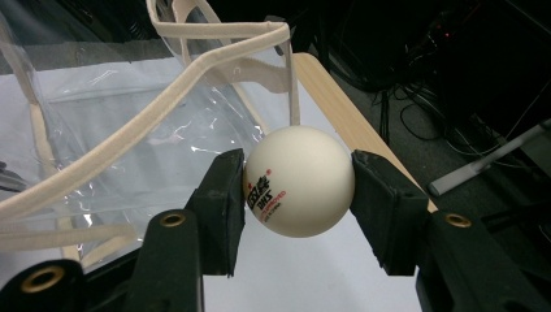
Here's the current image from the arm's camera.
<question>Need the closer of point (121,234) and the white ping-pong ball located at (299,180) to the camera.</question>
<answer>the white ping-pong ball located at (299,180)</answer>
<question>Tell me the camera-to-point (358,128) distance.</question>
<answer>about 48.5 cm</answer>
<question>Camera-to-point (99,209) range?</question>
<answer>about 27.9 cm</answer>
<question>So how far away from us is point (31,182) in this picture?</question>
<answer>about 27.1 cm</answer>
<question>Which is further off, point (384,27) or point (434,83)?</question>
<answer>point (434,83)</answer>
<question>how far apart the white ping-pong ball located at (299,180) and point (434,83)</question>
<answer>about 199.3 cm</answer>
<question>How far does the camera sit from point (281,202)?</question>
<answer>about 8.3 cm</answer>
